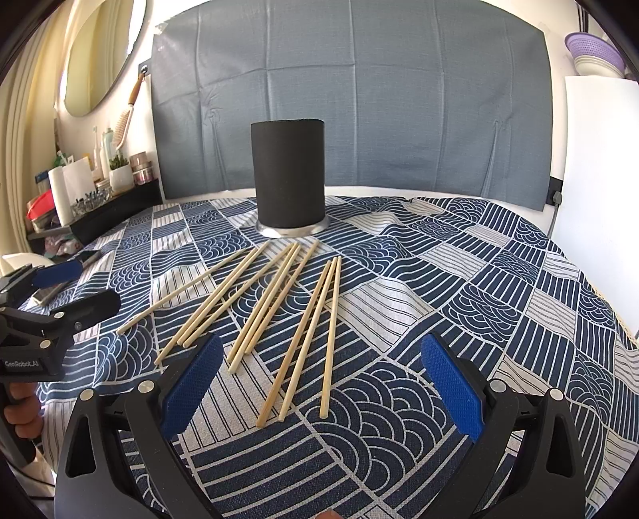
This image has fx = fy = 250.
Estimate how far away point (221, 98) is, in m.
0.482
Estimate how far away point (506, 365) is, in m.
0.139
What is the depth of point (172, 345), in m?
0.168
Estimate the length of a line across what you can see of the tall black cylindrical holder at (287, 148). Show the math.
Actual span ≈ 10.0 cm
Opposite edges: (254, 180), (324, 177)
Span in pixels = √((324 − 254)² + (180 − 177)²) = 70 px
